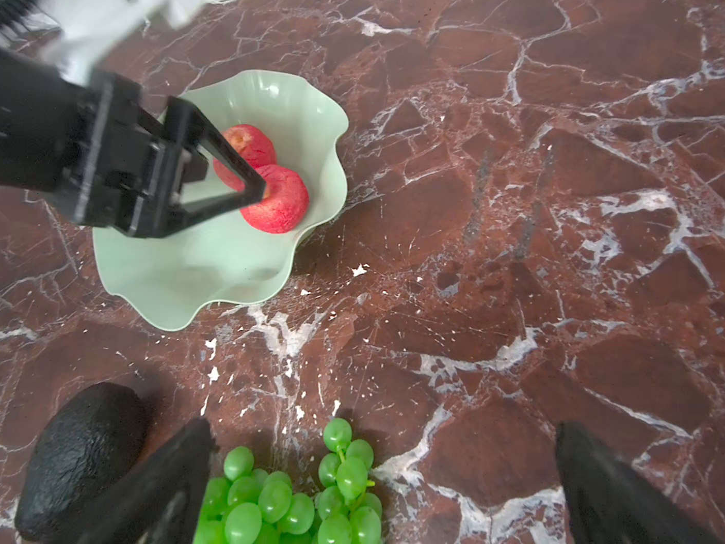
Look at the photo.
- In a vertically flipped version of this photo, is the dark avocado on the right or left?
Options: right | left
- left
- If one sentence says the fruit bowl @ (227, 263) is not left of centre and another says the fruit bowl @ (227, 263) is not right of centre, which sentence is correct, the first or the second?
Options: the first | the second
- the second
